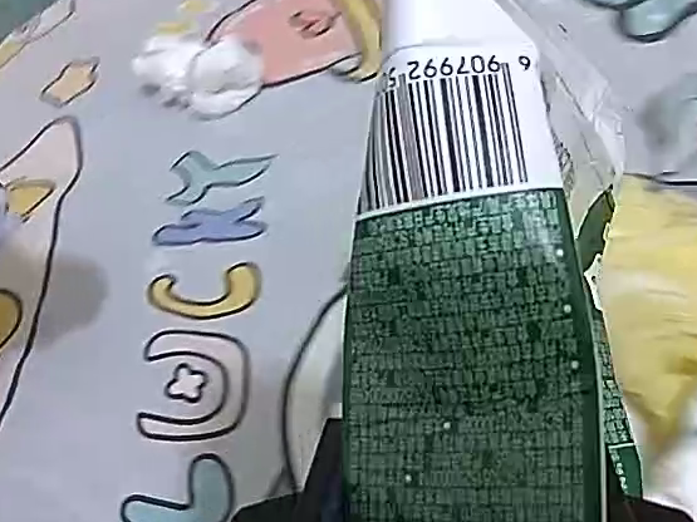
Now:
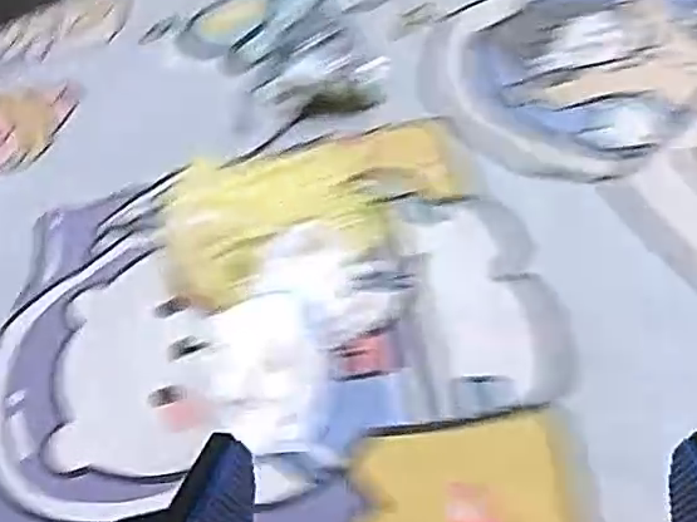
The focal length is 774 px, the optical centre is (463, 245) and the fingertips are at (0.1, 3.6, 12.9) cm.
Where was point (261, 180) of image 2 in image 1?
out of view
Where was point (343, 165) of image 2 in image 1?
out of view
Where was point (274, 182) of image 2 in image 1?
out of view
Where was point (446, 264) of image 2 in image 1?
out of view
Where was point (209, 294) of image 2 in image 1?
[640, 381]
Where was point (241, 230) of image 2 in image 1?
out of view
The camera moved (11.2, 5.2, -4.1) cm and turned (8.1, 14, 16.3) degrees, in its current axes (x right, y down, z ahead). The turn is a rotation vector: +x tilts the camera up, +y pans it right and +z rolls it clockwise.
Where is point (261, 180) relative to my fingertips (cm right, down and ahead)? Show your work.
Match in image 1: out of view, so can't triangulate
Estimated depth ≈ 32.9 cm
Right of the camera ≈ -8.8 cm
Down from the camera ≈ -2.9 cm
From the fingertips = (right, down, depth) - fingertips = (-8.8, -2.9, 32.9) - (0.1, 3.6, 12.9) = (-8.9, -6.5, 20.0) cm
Between the fingers? no
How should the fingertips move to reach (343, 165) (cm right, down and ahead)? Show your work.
Match in image 1: out of view, so can't triangulate
Estimated depth ≈ 33.4 cm
Right of the camera = (x - centre x) · depth / focal length = (343 - 463) · 33.4 / 774 = -5.2 cm
Down from the camera = (y - centre y) · depth / focal length = (165 - 245) · 33.4 / 774 = -3.5 cm
From the fingertips = (right, down, depth) - fingertips = (-5.2, -3.5, 33.4) - (0.1, 3.6, 12.9) = (-5.3, -7.1, 20.5) cm
Between the fingers? no
